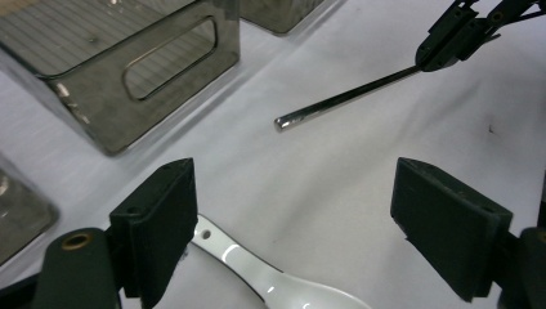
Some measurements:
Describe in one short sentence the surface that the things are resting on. They are on a flat, pale surface that looks white or light grey.
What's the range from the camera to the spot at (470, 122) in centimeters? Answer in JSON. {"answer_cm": 24.7}
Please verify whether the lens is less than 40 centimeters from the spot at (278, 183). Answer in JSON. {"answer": true}
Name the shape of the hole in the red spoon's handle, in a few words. Round, but the spoon is white.
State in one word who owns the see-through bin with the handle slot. Unknown
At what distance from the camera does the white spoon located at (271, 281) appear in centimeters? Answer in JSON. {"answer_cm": 16.0}
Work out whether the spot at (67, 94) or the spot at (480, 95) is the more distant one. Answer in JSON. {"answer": "spot at (480, 95)"}
